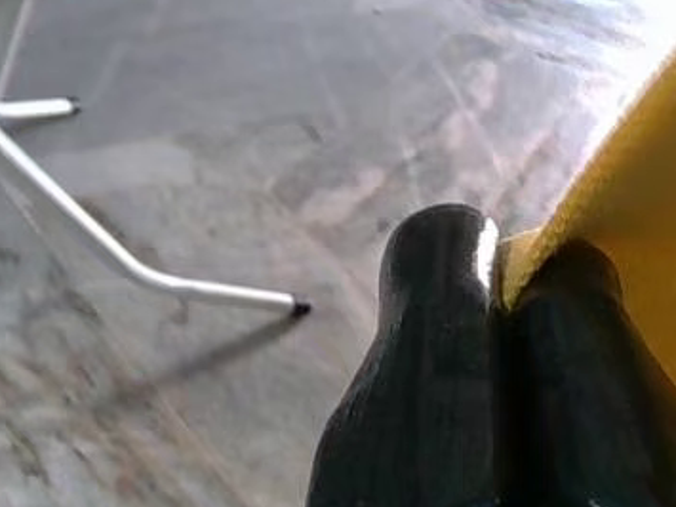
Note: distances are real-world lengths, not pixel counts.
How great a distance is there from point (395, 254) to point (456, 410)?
1.05 inches

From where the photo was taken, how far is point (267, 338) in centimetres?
99.5

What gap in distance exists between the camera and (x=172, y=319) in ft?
3.291

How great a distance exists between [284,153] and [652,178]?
120.8 cm

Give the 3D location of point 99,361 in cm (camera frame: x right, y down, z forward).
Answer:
(-27.6, 12.5, 95.3)

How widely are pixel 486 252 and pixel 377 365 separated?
0.78 inches

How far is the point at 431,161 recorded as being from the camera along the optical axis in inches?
51.24

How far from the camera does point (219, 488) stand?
0.854m

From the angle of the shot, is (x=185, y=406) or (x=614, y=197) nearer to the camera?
(x=614, y=197)

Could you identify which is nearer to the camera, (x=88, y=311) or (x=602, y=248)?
(x=602, y=248)

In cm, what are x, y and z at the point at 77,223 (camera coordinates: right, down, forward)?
(-24.6, -2.9, 77.1)

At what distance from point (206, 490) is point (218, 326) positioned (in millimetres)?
218

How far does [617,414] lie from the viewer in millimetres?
59

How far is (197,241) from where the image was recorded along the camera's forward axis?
1103 millimetres

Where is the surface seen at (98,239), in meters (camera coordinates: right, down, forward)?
(-0.235, -0.015, 0.799)

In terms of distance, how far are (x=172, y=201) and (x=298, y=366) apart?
0.341 meters

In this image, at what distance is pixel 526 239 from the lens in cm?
8.0

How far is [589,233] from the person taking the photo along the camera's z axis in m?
0.076

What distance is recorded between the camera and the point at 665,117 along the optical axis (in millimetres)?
70
